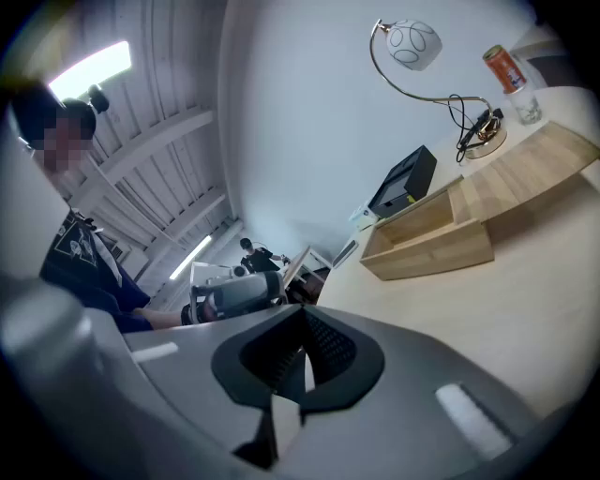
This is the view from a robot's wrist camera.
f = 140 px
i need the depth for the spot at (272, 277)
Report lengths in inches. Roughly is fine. 5 inches
